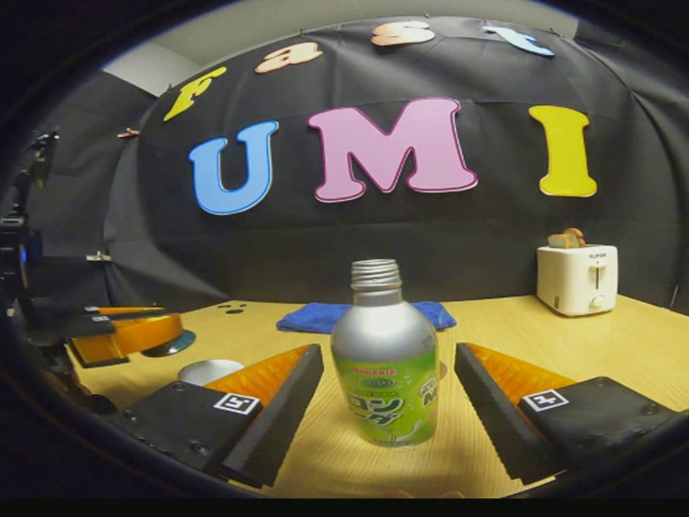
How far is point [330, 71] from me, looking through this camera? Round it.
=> roughly 53 centimetres
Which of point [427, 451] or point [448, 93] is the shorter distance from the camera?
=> point [427, 451]
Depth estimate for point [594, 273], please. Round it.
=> roughly 31 centimetres
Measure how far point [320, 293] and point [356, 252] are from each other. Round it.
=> roughly 17 centimetres
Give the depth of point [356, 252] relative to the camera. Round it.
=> roughly 63 centimetres
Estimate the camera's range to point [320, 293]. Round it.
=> roughly 69 centimetres
